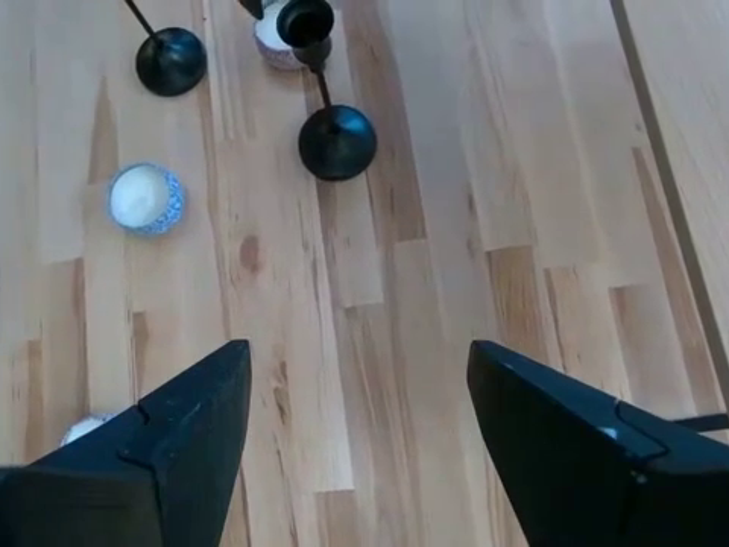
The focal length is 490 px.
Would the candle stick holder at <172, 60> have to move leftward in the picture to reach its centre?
no
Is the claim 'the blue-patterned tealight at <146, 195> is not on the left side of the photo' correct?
no
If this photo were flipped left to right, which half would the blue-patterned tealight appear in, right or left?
right
